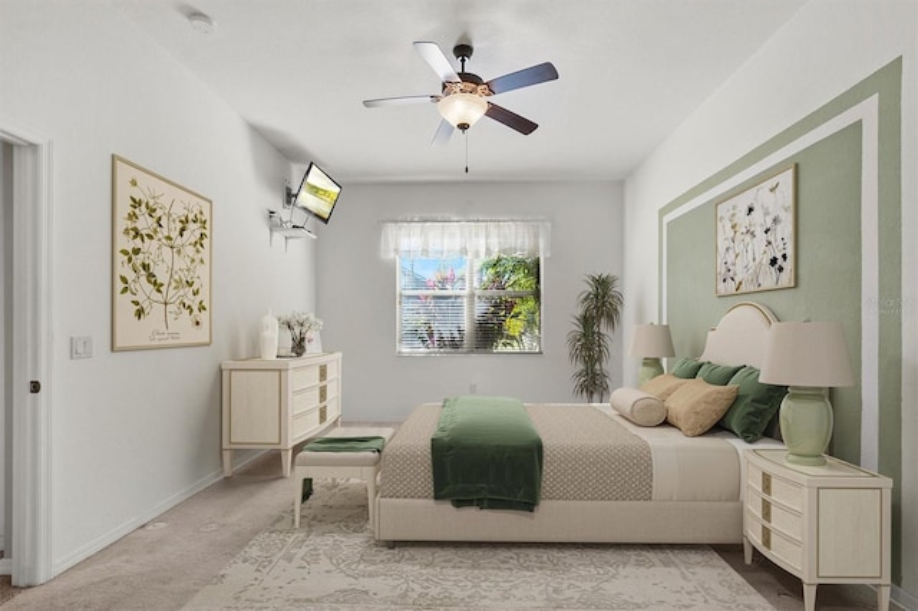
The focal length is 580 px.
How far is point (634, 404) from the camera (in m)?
3.50
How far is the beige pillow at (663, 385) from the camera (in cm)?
397.5
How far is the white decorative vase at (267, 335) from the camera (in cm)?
460.2
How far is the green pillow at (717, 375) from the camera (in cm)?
359.6
